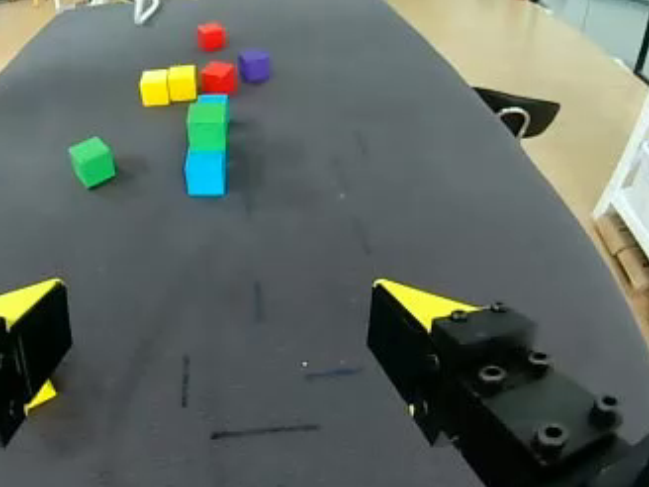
does the point at (x=258, y=331) exceed 600 mm in distance from the camera No
Which is more close to camera, the point at (x=460, y=369) or the point at (x=147, y=165)? The point at (x=460, y=369)
Let me check the distance from the point at (x=82, y=92) to the point at (x=147, y=165). Answer in mm. 193 mm
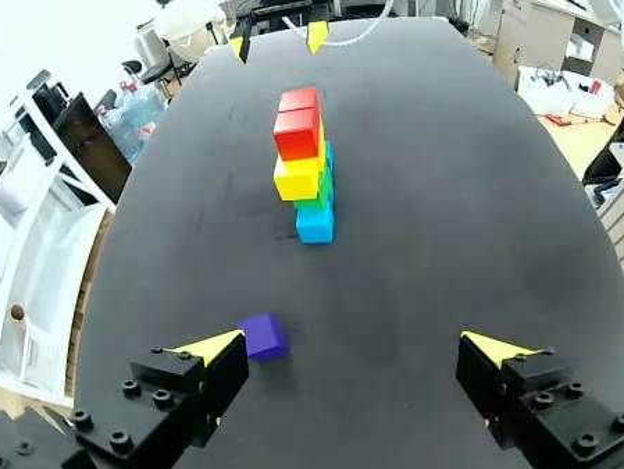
does the point at (x=122, y=117) exceed 3300 mm in distance from the camera No
Which is more close to camera, the point at (x=202, y=34) or the point at (x=562, y=135)? The point at (x=562, y=135)
Let me check the distance from the point at (x=562, y=135) to the point at (x=122, y=117). Answer in mm. 2931 mm
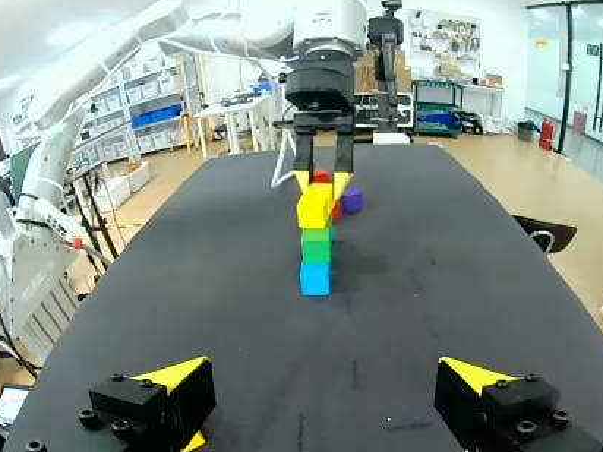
does the point at (x=117, y=158) exceed 10000 mm in distance from the camera No
Which is more close to camera, the point at (x=189, y=237) or the point at (x=173, y=177)? The point at (x=189, y=237)
Let me check the distance from the point at (x=584, y=189) to the point at (x=189, y=237). Answer in mm. 3525 mm
